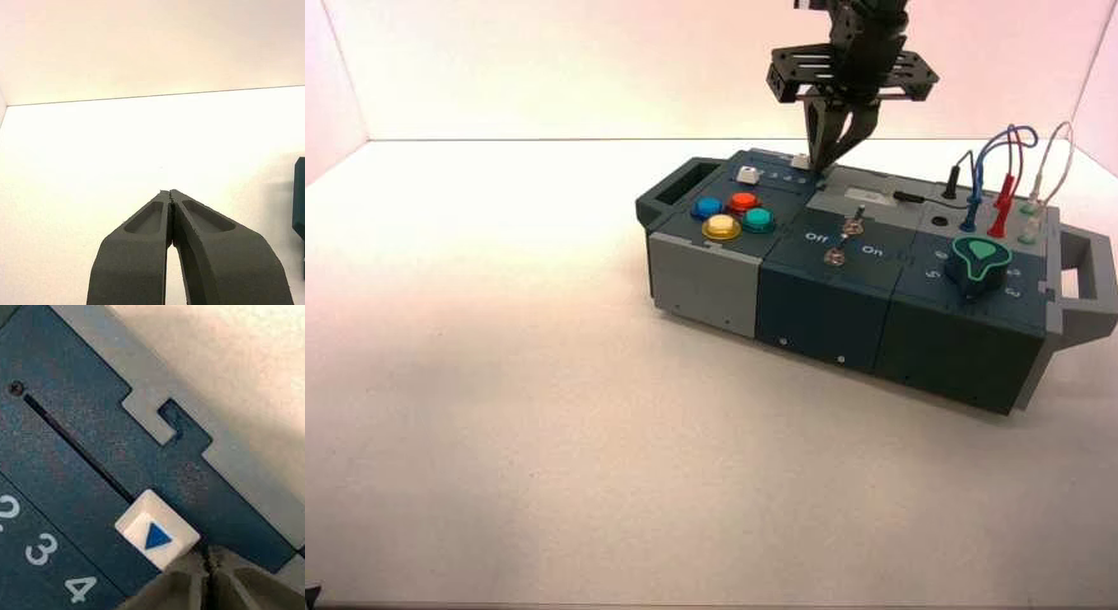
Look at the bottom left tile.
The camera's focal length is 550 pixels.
the top slider located at (156, 529) distance from viewpoint (millimeters) = 141
dist the spot at pixel (105, 426) to the top slider located at (156, 529) (millimeters) = 32
3D dist the spot at pixel (257, 542) to the spot at pixel (229, 494) (millimeters) = 15
the spot at pixel (257, 542) distance to camera (millimeters) = 148
d(the spot at pixel (74, 386), the spot at pixel (102, 517)) (millimeters) = 36
range to the spot at pixel (102, 517) (millimeters) = 152
